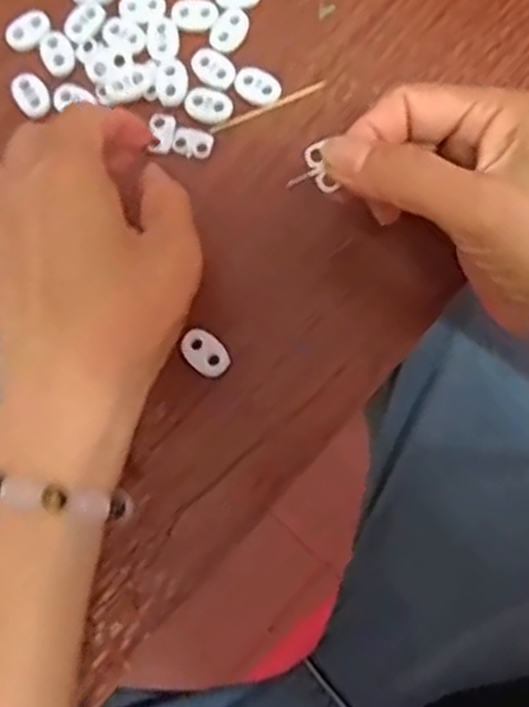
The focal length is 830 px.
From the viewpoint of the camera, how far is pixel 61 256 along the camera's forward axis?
27.7 cm

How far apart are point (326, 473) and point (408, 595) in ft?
1.289

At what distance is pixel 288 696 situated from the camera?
0.476 metres

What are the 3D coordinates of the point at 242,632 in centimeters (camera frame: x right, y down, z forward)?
(-2.3, 27.4, 84.2)

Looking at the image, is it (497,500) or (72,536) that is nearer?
(72,536)

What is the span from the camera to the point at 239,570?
2.805ft

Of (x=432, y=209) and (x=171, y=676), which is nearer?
(x=432, y=209)

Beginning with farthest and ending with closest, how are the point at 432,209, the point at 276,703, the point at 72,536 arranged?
the point at 276,703 → the point at 432,209 → the point at 72,536

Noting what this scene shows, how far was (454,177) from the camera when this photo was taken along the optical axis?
11.23 inches

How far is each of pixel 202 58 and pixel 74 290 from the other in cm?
16.2

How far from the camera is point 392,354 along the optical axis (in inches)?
15.10

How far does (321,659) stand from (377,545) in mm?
72

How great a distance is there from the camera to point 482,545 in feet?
1.584

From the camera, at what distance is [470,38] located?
1.274 ft

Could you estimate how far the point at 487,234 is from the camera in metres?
0.283

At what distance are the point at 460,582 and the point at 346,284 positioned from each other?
201 mm

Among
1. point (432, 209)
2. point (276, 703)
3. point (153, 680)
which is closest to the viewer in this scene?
point (432, 209)

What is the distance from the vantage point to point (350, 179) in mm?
298

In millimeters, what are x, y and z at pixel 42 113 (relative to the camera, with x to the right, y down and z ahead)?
(-105, -114, 382)

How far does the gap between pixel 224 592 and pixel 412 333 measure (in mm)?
536

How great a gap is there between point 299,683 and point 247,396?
0.207m

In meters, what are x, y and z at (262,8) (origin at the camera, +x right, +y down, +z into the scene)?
(-0.001, -0.168, 0.390)

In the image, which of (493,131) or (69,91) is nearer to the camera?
(493,131)
